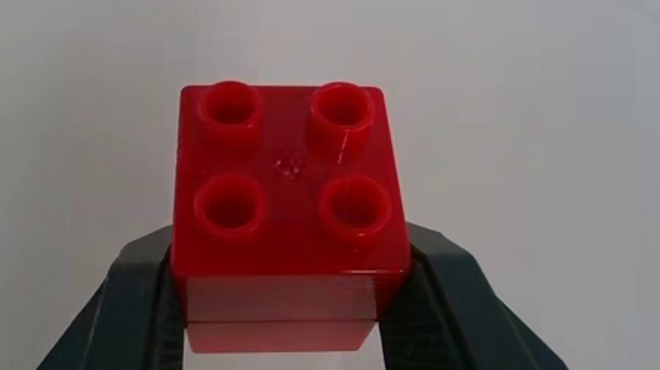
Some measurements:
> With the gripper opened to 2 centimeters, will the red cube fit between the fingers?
no
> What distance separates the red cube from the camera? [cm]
7.8 centimeters
